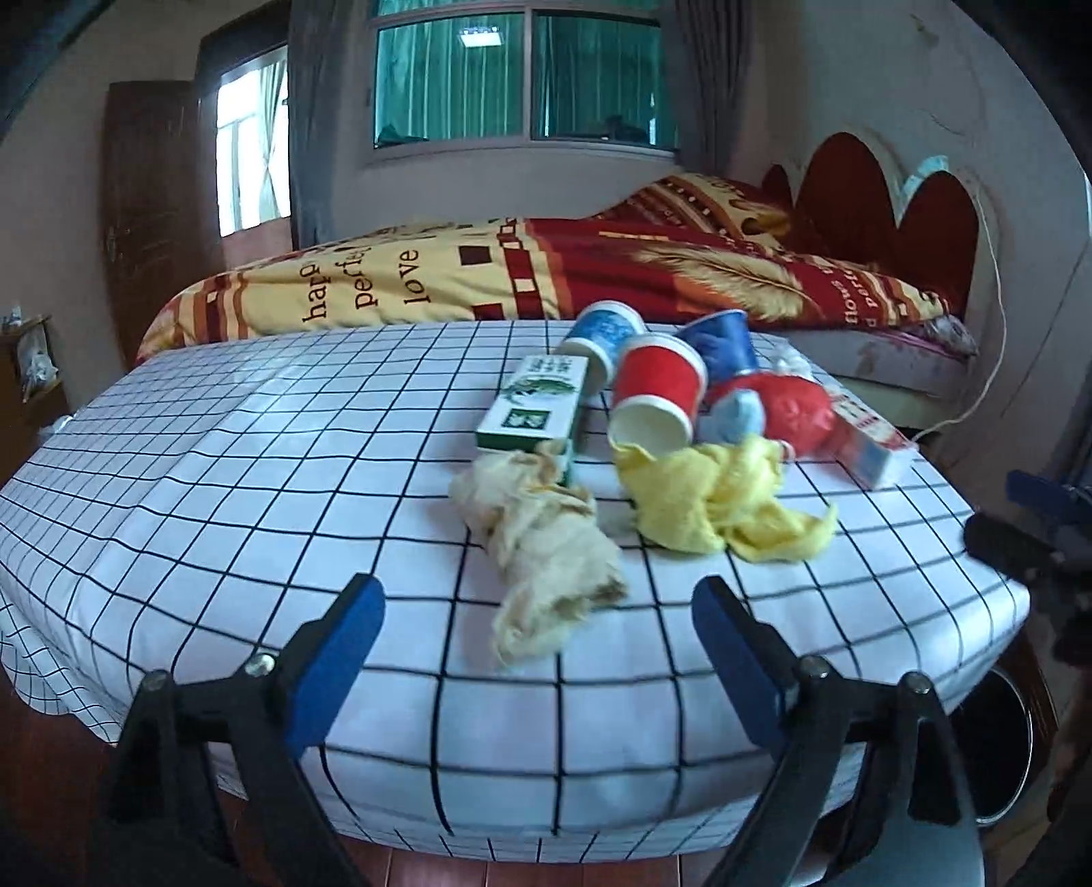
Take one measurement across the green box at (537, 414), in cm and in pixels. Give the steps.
Real size ≈ 5.4 cm
Endpoints: (490, 407), (575, 420)
Size in the image = √((575 − 490)² + (420 − 407)²) = 86 px
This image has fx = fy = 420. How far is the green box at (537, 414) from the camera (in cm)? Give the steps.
Distance from the camera = focal length × real size / size in the image = 420 × 5.4 / 86 = 26.4 cm
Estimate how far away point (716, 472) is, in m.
0.179
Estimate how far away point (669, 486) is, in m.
0.185
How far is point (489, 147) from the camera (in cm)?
156.3
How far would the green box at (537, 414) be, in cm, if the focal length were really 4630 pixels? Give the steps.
Distance from the camera = focal length × real size / size in the image = 4630 × 5.4 / 86 = 290.7 cm
